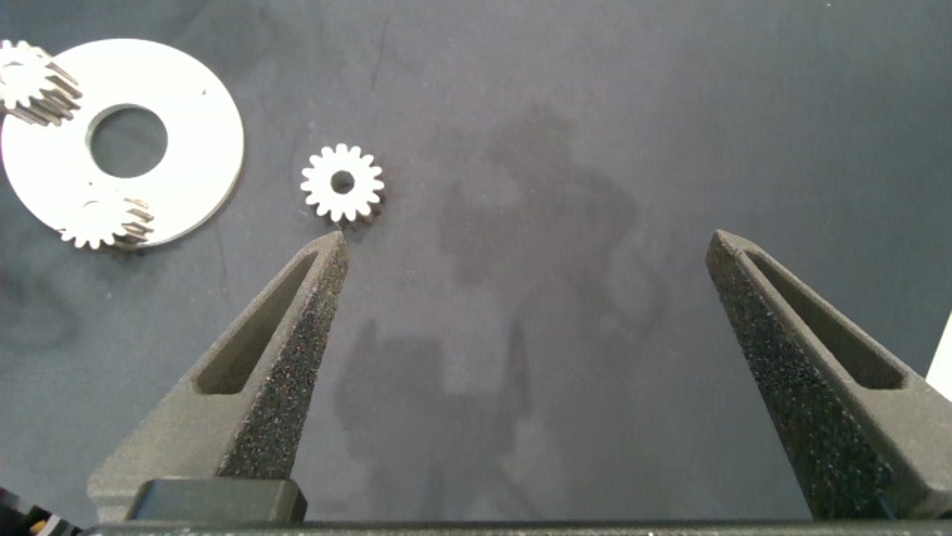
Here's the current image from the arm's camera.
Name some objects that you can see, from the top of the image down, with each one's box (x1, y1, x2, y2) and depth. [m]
white ring plate: [1, 39, 244, 247], 0.301 m
small white gear: [0, 40, 82, 125], 0.279 m
small white gear: [300, 144, 384, 223], 0.323 m
small white gear: [60, 192, 153, 250], 0.282 m

